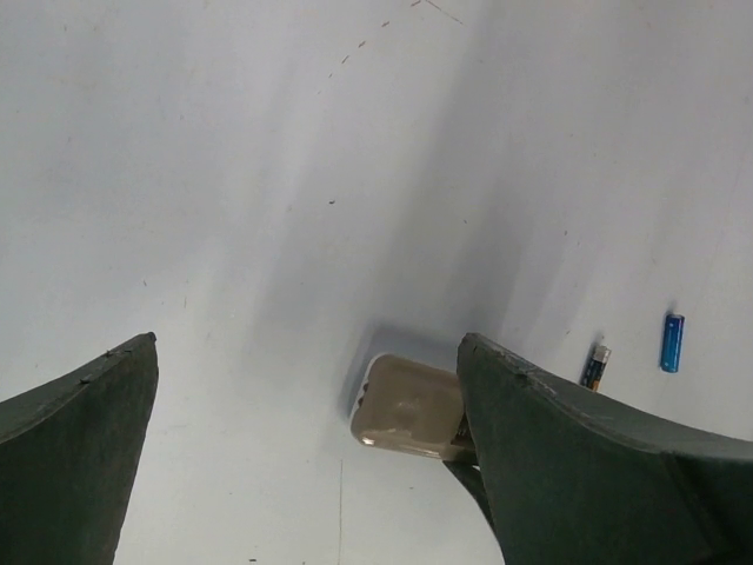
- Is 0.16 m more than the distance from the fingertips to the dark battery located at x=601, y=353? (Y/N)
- N
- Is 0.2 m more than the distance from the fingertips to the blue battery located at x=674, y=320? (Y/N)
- N
